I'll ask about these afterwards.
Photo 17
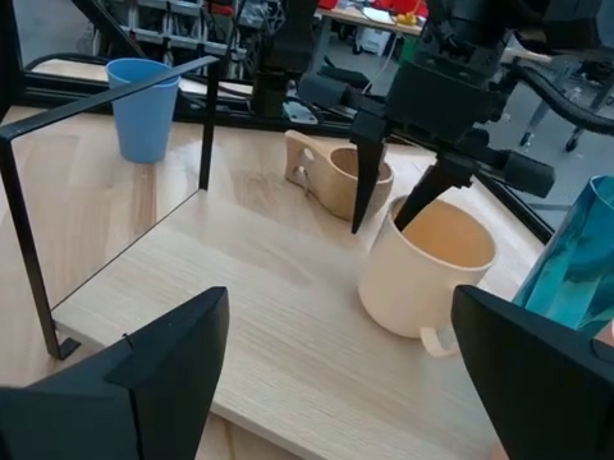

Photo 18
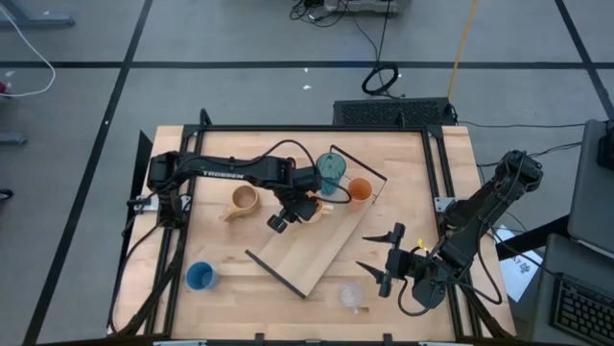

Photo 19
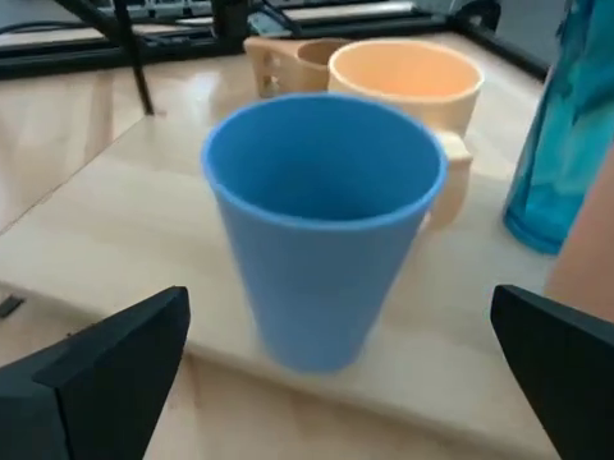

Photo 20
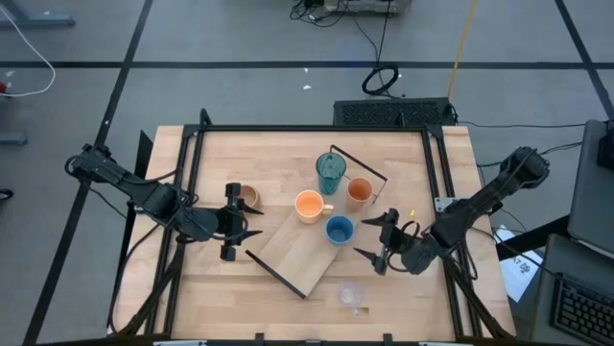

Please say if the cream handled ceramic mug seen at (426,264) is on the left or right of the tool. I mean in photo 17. Right.
